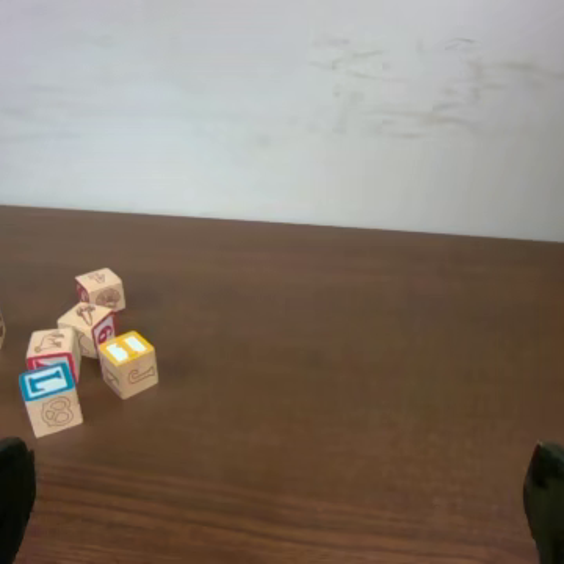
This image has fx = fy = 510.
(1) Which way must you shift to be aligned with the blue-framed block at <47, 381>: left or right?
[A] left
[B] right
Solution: [A] left
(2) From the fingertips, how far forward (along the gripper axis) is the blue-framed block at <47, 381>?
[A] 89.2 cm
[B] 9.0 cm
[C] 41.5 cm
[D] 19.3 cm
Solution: [D] 19.3 cm
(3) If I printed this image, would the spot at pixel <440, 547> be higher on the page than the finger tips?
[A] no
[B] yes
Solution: [A] no
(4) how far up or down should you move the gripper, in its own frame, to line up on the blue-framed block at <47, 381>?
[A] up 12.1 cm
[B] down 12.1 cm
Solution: [B] down 12.1 cm
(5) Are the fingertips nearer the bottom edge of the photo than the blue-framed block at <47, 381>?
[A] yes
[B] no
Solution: [A] yes
